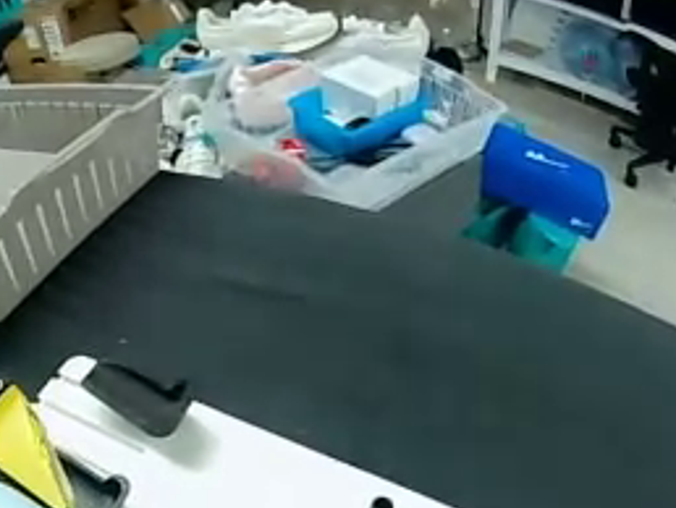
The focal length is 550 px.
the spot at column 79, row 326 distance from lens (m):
0.331
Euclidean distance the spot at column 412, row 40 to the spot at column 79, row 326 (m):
0.899
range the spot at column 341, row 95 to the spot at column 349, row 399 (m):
0.537
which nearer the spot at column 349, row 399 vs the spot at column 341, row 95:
spot at column 349, row 399
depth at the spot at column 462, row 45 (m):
3.318
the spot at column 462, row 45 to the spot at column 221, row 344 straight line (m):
3.430
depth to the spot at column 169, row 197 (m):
0.452
